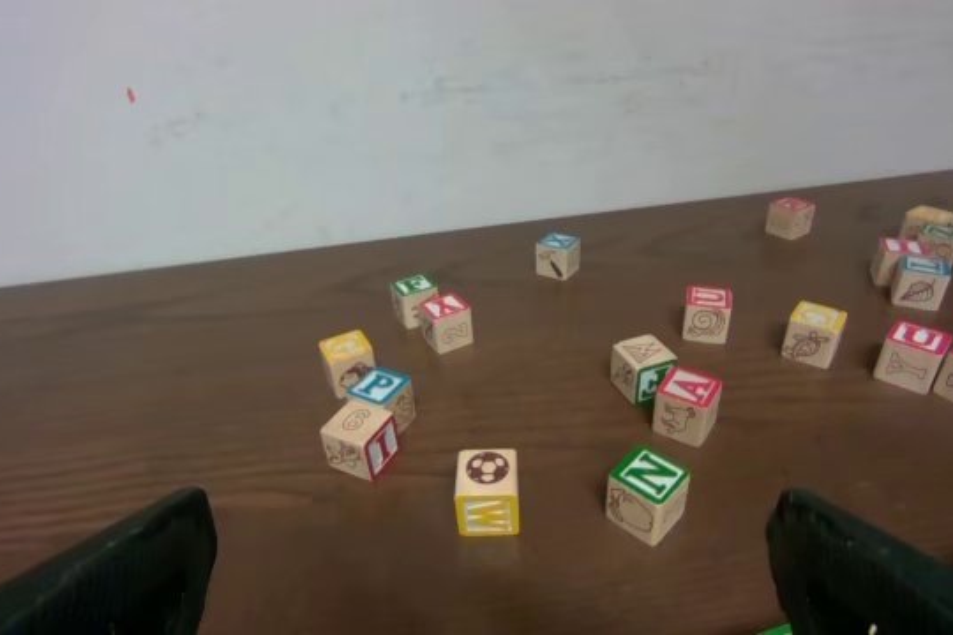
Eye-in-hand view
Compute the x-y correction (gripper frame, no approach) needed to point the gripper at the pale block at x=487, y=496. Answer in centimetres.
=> The sideways and vertical offset from the gripper's axis to the pale block at x=487, y=496 is 0.1 cm to the right and 12.2 cm down.
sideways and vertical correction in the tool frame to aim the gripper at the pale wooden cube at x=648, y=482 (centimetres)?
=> Shift 7.7 cm to the right and 11.6 cm down.
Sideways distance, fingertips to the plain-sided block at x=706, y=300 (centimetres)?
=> My estimate is 15.6 cm to the right.
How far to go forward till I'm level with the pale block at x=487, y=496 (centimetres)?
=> Approximately 13.4 cm.
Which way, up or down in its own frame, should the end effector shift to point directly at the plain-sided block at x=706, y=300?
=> Move down.
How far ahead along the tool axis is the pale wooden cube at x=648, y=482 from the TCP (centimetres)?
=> 13.8 cm more.
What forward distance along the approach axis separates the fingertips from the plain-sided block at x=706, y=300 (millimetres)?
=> Looks like 299 mm.
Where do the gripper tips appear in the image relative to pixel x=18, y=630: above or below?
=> In the image, the gripper tips are above pixel x=18, y=630.
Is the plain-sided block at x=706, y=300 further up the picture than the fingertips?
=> Yes.
